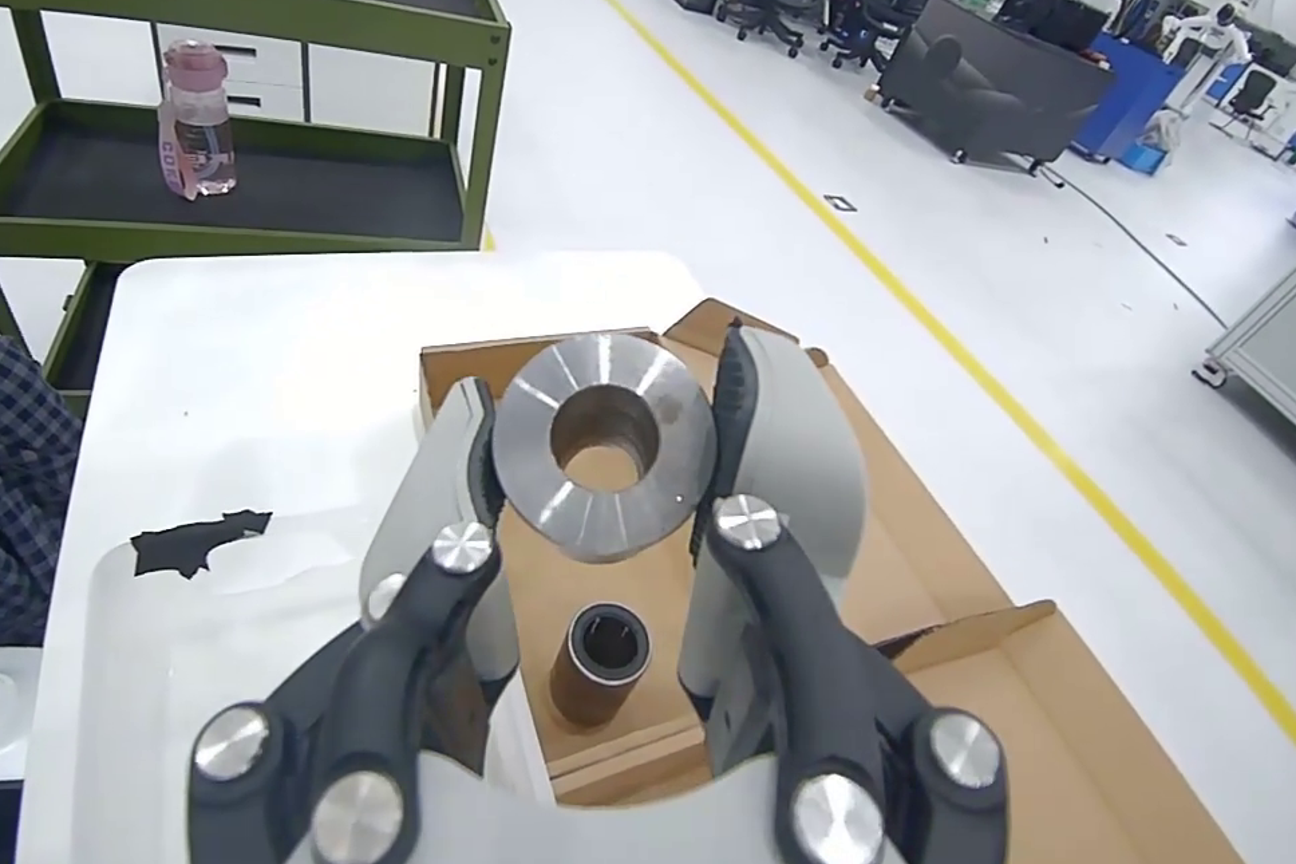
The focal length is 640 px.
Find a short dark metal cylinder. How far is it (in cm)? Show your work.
Location: (603, 657)
Endpoints: (562, 647), (635, 684)
Span in the image = sqrt((635 - 562)**2 + (684 - 647)**2) = 82 px
Actual span ~ 4.7 cm
Depth = focal length * actual span / span in the image = 640 * 4.7 / 82 = 36.7 cm
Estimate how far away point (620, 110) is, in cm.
255.6
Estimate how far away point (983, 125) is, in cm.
304.8
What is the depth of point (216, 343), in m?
0.543
